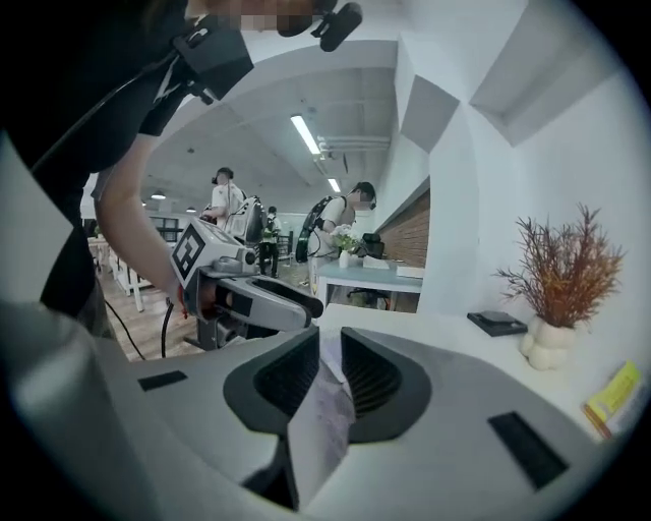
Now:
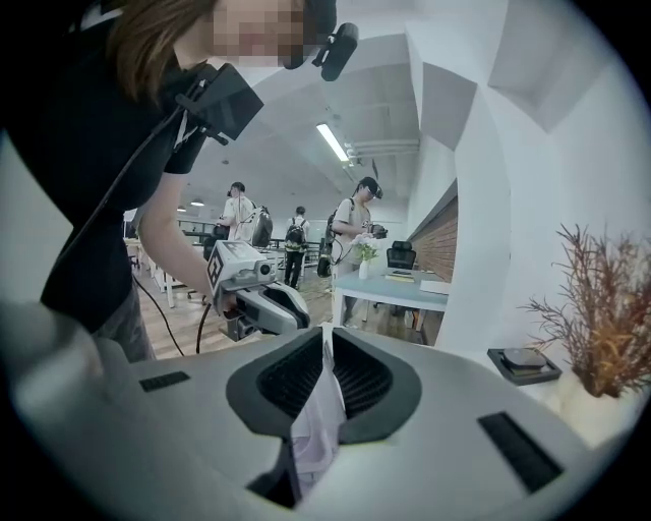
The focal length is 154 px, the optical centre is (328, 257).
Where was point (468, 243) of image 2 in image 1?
[440, 233]
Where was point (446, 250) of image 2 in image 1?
[414, 241]
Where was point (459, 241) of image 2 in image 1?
[431, 232]
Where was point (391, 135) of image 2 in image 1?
[363, 131]
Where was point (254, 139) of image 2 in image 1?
[223, 127]
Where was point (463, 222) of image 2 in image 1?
[435, 215]
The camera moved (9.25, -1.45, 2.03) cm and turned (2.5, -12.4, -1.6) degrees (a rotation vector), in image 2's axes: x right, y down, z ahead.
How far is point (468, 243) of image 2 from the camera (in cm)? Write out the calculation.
In image 1: (440, 233)
Lens distortion: too large to triangulate
Estimated depth ≈ 43.4 cm
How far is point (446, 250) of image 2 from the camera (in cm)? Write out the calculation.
In image 1: (414, 241)
Lens distortion: too large to triangulate
Estimated depth ≈ 118.6 cm
